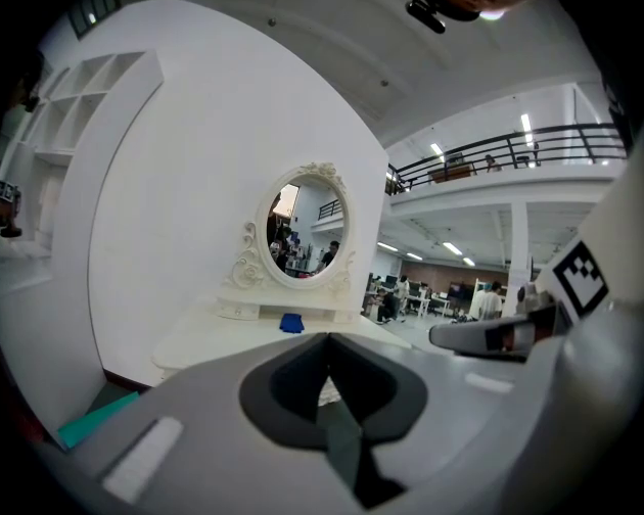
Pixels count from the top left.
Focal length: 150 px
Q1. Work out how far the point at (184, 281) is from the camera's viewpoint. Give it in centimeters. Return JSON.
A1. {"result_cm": 54.9}

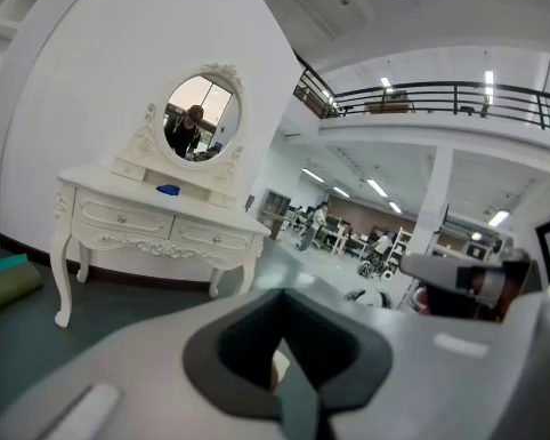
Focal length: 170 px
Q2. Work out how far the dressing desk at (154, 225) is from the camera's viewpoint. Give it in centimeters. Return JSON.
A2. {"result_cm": 61.9}

